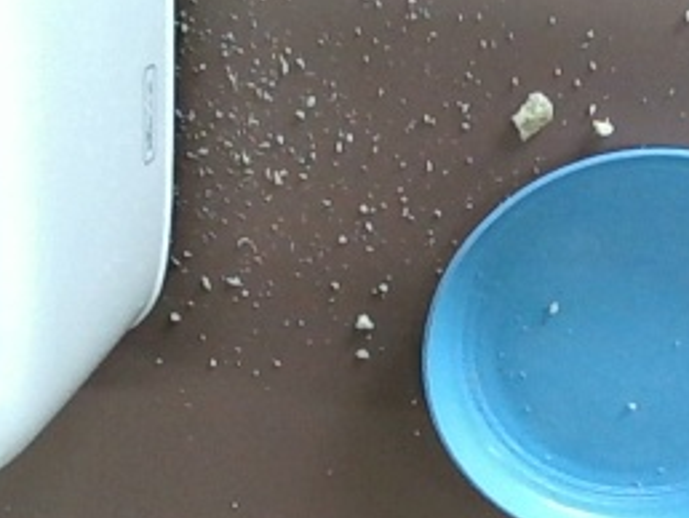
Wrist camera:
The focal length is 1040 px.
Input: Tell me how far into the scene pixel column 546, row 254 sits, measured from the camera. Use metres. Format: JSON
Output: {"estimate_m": 0.448}
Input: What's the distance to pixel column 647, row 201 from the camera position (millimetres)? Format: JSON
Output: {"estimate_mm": 430}
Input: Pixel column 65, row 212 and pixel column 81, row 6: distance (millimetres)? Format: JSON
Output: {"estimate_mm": 64}
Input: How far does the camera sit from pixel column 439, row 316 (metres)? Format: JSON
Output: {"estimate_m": 0.449}
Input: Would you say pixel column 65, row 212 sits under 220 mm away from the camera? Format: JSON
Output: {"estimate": false}
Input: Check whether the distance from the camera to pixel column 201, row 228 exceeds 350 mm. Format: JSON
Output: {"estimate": true}
